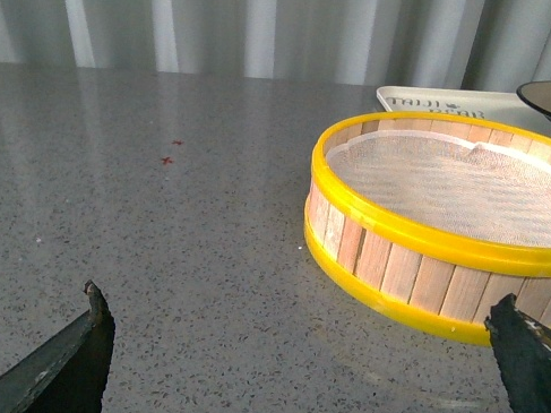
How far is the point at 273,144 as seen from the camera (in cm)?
51.2

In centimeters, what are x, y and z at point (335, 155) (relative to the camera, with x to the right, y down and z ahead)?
(4.8, -4.1, 37.1)

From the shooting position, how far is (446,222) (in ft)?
1.08

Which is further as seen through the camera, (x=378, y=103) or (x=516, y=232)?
(x=378, y=103)

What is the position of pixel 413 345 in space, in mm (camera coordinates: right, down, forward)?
(79, 80, 259)

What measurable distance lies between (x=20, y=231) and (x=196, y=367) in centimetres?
19.3

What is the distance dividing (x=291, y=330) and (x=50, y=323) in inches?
5.53

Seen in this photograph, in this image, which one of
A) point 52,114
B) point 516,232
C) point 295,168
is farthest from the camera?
point 52,114

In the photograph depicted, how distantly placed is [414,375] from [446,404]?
21mm

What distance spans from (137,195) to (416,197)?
9.25 inches

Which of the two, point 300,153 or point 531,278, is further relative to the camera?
point 300,153

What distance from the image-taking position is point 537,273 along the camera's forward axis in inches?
9.35

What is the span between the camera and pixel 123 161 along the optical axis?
17.82 inches

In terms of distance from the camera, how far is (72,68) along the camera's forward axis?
77.0cm

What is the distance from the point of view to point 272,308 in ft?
0.91

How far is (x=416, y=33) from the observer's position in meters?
0.74

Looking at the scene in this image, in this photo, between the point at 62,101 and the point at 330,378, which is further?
the point at 62,101

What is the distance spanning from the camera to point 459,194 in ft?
1.22

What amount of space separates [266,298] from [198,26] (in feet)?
1.89

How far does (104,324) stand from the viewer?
90 millimetres

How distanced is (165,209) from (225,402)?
0.19m

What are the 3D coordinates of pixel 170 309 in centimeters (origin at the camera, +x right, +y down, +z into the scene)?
(-6.4, 6.3, 27.1)

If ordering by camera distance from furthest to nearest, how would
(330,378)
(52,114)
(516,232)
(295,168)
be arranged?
(52,114) > (295,168) > (516,232) > (330,378)
